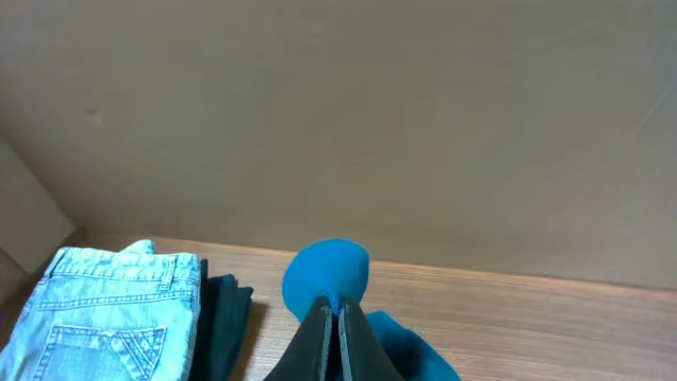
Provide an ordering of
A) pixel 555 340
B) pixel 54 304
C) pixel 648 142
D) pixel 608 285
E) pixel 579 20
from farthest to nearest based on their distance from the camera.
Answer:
pixel 608 285, pixel 555 340, pixel 54 304, pixel 648 142, pixel 579 20

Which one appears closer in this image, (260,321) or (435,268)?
(260,321)

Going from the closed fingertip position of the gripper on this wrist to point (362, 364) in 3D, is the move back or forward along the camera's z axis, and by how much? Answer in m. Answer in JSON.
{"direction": "back", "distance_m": 0.036}

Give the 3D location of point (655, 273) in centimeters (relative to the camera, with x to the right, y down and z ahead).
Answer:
(47.2, 12.3, 50.7)

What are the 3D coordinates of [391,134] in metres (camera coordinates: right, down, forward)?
(0.062, -0.066, 0.405)

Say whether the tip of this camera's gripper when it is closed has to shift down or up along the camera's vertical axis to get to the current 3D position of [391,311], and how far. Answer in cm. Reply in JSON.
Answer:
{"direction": "down", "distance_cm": 14.7}

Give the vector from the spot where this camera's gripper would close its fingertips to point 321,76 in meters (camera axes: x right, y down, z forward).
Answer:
(-0.019, -0.156, 0.271)

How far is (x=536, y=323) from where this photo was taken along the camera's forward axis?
49.6 centimetres

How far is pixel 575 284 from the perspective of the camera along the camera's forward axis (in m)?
0.540

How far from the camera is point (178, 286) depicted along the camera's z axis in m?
0.447

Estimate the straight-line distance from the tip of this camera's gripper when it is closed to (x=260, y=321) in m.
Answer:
0.459

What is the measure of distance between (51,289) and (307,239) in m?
0.343

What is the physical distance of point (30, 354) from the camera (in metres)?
0.379

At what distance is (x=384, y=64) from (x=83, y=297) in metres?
0.455

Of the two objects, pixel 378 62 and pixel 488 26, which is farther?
pixel 378 62

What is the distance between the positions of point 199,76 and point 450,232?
0.394 m

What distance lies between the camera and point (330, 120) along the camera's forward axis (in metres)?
0.403

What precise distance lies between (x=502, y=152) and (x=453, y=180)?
6.8 cm

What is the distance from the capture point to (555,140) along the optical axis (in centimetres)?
37.8

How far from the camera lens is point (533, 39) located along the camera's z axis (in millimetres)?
310

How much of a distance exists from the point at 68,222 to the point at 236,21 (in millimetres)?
554

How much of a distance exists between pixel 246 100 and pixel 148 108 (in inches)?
5.33

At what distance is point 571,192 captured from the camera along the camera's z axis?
424 mm

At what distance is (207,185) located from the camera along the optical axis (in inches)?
20.28

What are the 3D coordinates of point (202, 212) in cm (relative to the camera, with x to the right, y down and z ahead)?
(-22.5, 3.4, 56.3)

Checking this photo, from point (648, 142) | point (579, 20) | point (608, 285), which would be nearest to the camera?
point (579, 20)
